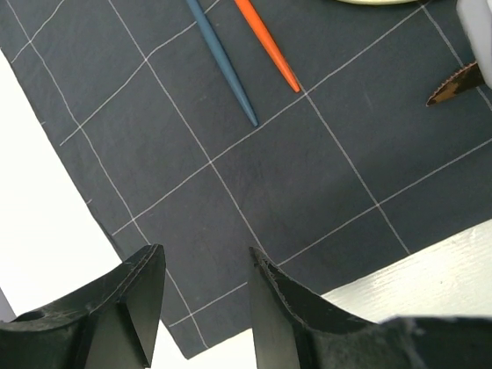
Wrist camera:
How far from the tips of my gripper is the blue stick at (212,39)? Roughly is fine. 184 millimeters
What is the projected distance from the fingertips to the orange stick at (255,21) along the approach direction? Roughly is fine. 184 millimeters
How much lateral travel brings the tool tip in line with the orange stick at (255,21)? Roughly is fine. right 32 millimeters
